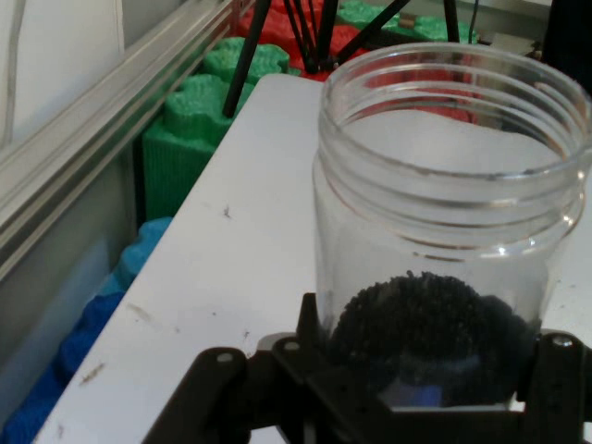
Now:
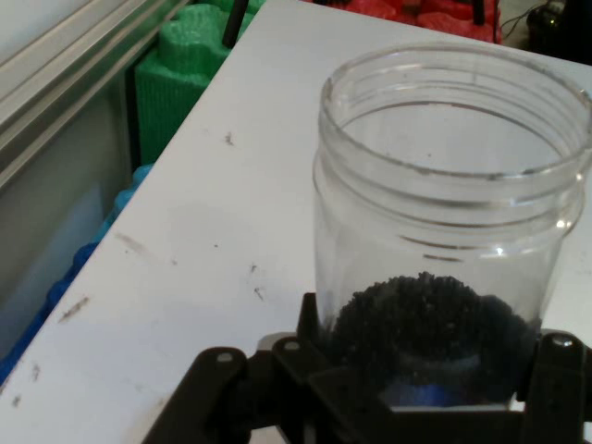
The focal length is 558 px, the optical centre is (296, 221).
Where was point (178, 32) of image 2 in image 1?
[183, 103]
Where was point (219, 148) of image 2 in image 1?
[219, 221]
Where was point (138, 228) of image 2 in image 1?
[147, 299]
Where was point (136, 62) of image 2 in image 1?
[144, 130]
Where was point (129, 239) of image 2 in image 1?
[139, 309]
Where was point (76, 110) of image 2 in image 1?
[90, 180]
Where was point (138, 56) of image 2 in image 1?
[146, 125]
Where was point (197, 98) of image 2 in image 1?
[199, 161]
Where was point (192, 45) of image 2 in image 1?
[195, 115]
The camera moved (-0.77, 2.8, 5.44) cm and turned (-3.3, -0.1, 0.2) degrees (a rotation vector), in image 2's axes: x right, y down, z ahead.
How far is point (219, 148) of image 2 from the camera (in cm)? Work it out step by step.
Match in image 1: (219, 221)
Lens distortion: small
Corrected for the turn = (219, 221) rotated by (3.3, 0.1, -0.2) degrees = (220, 189)
Disparity in y = 189 - 148 = 41 px
Pixels from centre = 189 - 221 = -32 px
Depth = (focal length * move down - pixels from centre * move ahead) / disparity = (558 * 2.8 - (-32) * 5.44) / 41 = (1562.4 - (-174.08)) / 41 = 1736.48 / 41 = 42.4 cm
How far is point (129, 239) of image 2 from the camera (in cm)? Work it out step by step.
Match in image 1: (139, 309)
Lens distortion: small
Corrected for the turn = (139, 309) rotated by (3.3, 0.1, -0.2) degrees = (141, 277)
Disparity in y = 277 - 239 = 38 px
Pixels from centre = 277 - 221 = 56 px
Depth = (focal length * move down - pixels from centre * move ahead) / disparity = (558 * 2.8 - 56 * 5.44) / 38 = (1562.4 - 304.64) / 38 = 1257.76 / 38 = 33.1 cm
